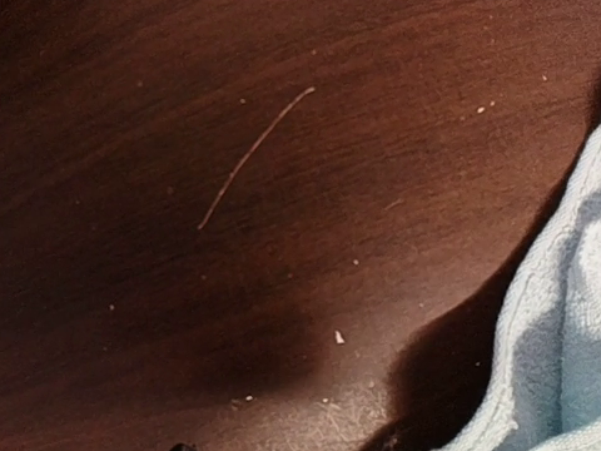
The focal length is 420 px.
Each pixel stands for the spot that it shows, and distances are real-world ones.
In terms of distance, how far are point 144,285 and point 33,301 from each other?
0.132 feet

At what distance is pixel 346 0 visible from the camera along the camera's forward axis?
0.125 m

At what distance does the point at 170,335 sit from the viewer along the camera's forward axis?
0.121 metres

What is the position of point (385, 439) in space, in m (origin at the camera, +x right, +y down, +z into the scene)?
(0.030, 0.073, 0.130)

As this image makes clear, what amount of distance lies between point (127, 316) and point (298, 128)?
7.8 cm

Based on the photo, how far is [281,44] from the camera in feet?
0.404

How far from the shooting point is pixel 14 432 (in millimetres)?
115

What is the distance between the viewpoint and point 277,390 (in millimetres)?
125

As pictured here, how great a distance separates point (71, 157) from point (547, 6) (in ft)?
0.600

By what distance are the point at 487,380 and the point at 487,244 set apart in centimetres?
4.8

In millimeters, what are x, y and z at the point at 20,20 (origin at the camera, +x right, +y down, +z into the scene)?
(-96, -73, 113)

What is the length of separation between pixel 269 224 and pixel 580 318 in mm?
111

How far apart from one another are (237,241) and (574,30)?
156 millimetres

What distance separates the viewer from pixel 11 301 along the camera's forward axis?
115mm

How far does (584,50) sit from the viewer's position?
0.136m

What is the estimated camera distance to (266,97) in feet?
0.404

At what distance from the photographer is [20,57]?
11.3cm

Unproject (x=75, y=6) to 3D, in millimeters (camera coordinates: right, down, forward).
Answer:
(-74, -75, 115)
